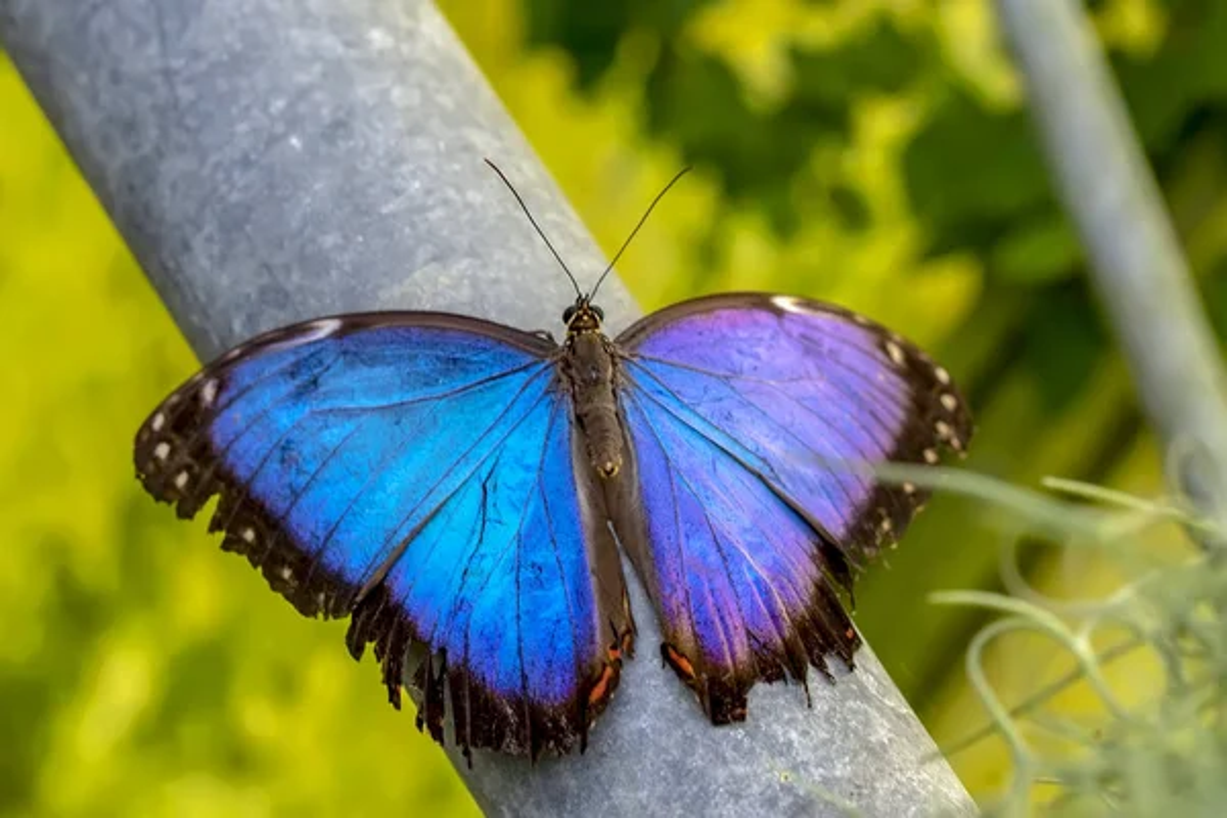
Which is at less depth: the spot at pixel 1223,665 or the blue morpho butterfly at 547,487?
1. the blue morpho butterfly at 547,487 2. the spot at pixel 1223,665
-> 2
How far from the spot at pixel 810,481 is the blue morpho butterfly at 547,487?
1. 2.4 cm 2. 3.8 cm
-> 2
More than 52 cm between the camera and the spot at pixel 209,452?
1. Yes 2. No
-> 2
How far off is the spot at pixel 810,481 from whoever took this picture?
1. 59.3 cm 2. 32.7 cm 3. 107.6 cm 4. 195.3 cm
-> 2
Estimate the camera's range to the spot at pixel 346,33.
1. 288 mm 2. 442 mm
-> 1
